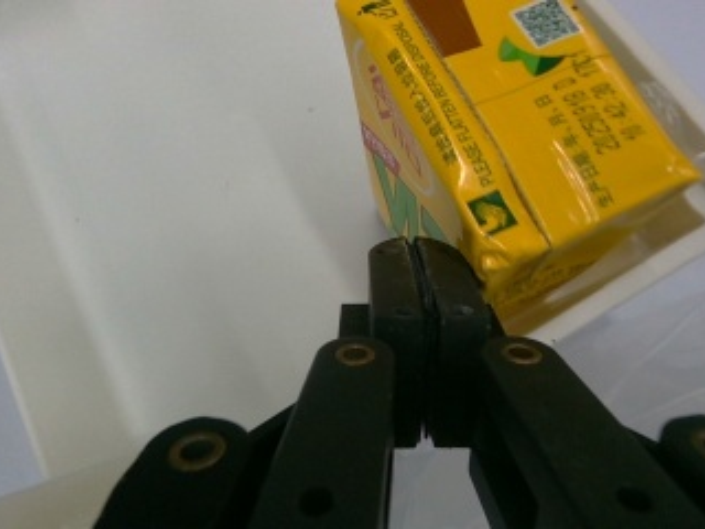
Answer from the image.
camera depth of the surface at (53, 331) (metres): 0.184
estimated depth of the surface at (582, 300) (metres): 0.098
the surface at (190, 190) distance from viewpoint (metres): 0.206
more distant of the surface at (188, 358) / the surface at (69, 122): surface at (69, 122)
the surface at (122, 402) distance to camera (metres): 0.185
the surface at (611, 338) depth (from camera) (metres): 0.166
